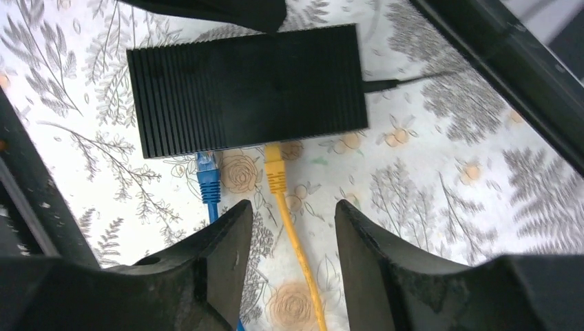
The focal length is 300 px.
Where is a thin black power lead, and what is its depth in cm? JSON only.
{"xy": [400, 84], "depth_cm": 21.1}
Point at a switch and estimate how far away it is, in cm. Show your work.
Position in the image: (248, 86)
Edge pixels: (136, 104), (361, 77)
Size in pixels = √((361 - 136)² + (104 - 77)²) = 227 px
True size ≈ 13.7 cm
Depth = focal length · true size / size in pixels = 300 · 13.7 / 227 = 18.1 cm
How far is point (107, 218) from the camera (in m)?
0.20
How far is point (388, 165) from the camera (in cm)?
21.5
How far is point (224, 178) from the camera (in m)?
0.21
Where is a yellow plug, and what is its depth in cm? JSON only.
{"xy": [274, 169], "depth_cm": 19.3}
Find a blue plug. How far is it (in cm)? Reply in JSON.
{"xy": [208, 176], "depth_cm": 19.0}
